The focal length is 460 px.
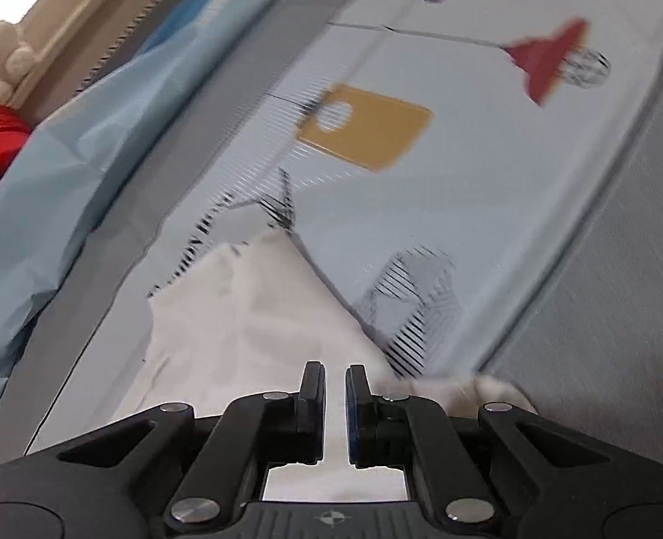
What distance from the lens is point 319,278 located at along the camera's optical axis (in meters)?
0.274

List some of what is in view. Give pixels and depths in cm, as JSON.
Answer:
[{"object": "sheet", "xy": [463, 34], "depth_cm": 29.4}, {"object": "white garment", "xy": [252, 320], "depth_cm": 27.9}, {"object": "light blue blanket", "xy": [45, 197], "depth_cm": 50.7}]

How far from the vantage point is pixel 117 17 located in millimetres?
914

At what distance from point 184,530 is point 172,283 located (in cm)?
33.0

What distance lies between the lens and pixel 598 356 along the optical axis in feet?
0.545

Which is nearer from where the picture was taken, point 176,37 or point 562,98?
point 562,98

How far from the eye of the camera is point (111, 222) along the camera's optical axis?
1.636ft

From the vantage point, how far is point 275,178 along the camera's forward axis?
1.123 feet

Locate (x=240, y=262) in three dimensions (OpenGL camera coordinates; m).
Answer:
(-0.061, 0.005, -0.310)

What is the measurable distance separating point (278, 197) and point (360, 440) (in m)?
0.258

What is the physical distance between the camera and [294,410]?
9.8cm

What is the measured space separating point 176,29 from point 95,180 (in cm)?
33.5

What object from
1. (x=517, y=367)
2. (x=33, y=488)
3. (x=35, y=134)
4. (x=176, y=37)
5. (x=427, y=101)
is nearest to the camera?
(x=33, y=488)

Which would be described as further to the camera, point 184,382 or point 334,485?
point 184,382

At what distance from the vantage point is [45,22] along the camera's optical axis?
50.80 inches

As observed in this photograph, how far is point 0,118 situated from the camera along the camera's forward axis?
706 mm

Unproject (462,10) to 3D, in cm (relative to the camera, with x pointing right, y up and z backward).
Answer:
(9.9, 19.7, -30.7)

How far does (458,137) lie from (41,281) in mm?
532
